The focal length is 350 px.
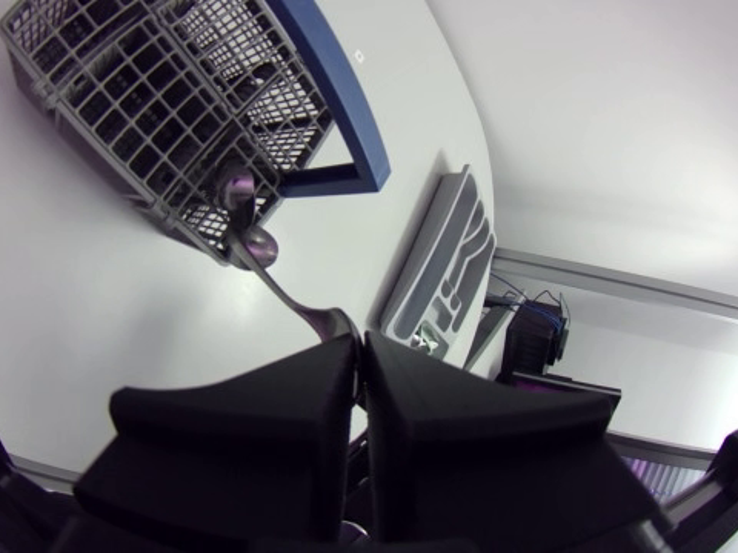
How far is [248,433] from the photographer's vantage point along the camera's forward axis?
3.9cm

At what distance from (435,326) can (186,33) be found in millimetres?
634

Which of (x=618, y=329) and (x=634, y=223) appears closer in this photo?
(x=634, y=223)

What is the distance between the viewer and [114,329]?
251 millimetres

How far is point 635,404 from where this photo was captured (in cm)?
159.6

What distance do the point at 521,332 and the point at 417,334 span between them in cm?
85.9

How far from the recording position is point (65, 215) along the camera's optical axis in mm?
198

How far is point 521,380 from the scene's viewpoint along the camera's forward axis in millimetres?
1184

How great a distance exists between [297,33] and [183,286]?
270mm

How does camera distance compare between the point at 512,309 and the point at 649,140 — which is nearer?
the point at 649,140

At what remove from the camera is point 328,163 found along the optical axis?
1.372ft

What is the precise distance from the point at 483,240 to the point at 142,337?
0.710m

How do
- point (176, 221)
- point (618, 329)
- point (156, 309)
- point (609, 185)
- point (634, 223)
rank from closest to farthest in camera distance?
point (176, 221) < point (156, 309) < point (609, 185) < point (634, 223) < point (618, 329)

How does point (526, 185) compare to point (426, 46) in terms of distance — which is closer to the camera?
point (426, 46)

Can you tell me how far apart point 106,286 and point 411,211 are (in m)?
0.483

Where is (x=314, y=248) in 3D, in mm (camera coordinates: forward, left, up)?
(433, 69, 35)

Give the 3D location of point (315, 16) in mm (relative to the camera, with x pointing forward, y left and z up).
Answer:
(107, 20, 101)

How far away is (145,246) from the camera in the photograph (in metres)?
0.264

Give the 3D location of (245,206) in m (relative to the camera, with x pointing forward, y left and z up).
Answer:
(0.188, 0.071, 0.039)

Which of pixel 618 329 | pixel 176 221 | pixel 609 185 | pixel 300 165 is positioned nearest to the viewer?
pixel 176 221

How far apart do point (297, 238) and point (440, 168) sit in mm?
373

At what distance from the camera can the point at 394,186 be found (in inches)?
21.30

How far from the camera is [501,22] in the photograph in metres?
0.510
